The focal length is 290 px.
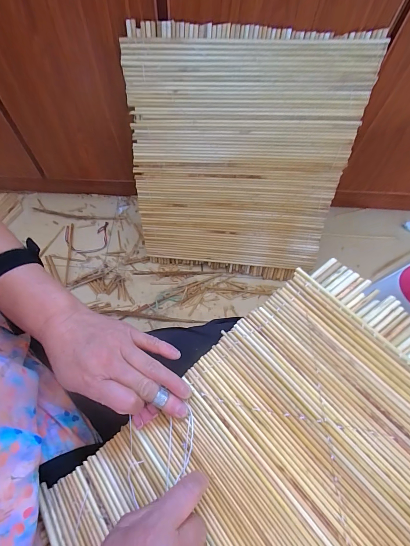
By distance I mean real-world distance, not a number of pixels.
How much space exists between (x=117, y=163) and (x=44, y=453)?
73.5 cm

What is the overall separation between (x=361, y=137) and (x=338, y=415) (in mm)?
714

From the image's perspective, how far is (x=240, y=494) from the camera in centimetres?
23.0

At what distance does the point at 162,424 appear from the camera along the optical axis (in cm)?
26.9

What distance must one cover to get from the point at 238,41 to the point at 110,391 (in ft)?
2.019

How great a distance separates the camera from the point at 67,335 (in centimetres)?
26.6

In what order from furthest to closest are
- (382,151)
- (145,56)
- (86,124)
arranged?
(382,151) → (86,124) → (145,56)

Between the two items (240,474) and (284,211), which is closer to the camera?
(240,474)

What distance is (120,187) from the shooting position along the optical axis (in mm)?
889

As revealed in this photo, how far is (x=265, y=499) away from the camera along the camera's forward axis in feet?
0.741

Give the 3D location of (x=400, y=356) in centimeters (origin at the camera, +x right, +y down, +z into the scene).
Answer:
(16.7, 7.6, 26.1)

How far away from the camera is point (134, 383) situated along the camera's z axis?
0.831 ft

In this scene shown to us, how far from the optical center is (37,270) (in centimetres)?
29.3

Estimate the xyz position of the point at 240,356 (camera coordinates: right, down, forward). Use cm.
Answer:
(3.3, 8.6, 28.6)

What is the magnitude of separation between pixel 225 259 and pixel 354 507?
633 mm

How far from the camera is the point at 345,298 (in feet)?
0.978

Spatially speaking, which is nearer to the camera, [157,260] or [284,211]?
[284,211]

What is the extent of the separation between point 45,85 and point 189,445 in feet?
2.424

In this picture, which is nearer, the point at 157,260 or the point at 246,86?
the point at 246,86

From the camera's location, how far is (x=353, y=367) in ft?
0.861

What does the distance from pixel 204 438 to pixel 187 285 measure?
567 mm

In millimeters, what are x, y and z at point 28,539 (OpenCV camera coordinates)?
(-144, 218, 203)

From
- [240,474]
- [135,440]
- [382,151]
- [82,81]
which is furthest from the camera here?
[382,151]
